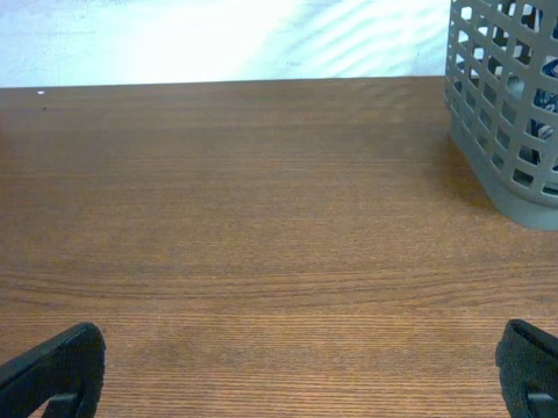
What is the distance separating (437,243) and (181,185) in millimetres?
262

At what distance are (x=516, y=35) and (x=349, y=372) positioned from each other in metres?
0.257

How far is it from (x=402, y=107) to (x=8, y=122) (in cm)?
54.6

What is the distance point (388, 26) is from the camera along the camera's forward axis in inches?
21.05

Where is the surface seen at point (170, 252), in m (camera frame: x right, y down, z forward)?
(-0.093, 0.038, 0.336)

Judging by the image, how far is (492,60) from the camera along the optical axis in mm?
298

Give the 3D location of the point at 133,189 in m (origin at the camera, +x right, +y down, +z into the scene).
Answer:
(-0.151, -0.020, 0.410)

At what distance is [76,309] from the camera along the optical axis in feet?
0.984

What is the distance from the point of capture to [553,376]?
0.063 metres

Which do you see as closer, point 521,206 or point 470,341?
point 470,341

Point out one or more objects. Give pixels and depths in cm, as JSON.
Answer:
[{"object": "white wall", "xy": [176, 41], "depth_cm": 58.2}]

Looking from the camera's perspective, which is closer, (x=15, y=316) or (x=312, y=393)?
(x=312, y=393)

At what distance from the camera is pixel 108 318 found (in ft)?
0.952

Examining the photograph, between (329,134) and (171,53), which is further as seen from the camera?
(171,53)

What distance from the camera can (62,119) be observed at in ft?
1.821

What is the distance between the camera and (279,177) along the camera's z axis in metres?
0.404

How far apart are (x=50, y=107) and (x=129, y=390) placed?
493 mm

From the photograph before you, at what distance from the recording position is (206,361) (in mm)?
255
